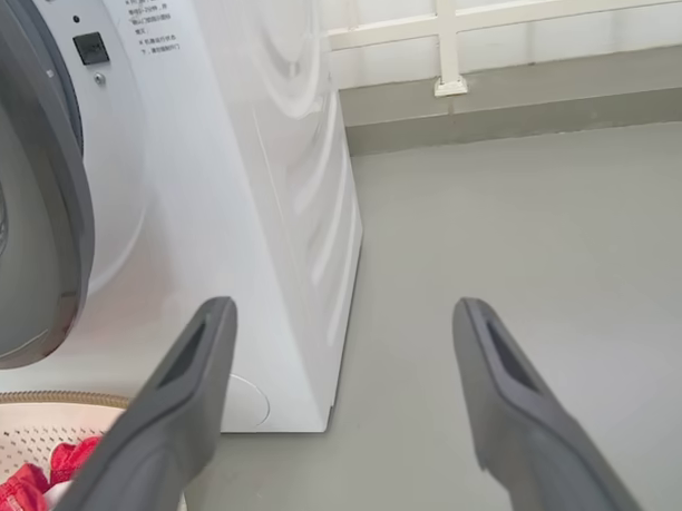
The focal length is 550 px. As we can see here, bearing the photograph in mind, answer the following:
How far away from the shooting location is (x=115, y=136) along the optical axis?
461mm

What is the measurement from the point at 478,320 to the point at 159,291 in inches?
18.85

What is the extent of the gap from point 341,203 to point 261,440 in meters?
0.36

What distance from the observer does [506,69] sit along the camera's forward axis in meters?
1.43

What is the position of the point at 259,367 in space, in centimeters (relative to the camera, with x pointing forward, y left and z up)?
(58.5, 8.8, -12.3)

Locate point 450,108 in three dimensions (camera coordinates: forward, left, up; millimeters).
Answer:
(1280, -255, 340)

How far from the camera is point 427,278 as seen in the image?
0.91 m

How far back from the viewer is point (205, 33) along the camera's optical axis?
15.58 inches

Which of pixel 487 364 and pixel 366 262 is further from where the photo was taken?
pixel 366 262

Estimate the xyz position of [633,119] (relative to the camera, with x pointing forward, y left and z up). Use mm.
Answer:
(1204, -639, 296)

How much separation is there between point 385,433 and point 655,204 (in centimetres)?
66.1

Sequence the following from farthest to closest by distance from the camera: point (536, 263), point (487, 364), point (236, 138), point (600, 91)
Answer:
point (600, 91) > point (536, 263) > point (236, 138) > point (487, 364)

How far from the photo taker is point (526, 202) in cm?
104.6

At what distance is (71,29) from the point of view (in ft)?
1.36

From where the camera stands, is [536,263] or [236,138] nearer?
[236,138]

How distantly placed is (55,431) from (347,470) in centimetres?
34.5

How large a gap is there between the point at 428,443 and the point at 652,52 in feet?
3.94

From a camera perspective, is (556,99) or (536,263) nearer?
(536,263)

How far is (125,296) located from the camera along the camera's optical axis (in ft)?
1.79

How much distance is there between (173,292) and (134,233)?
0.07 m

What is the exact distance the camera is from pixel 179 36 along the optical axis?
391mm

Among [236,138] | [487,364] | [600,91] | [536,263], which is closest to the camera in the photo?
[487,364]

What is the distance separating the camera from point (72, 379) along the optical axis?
0.64 m
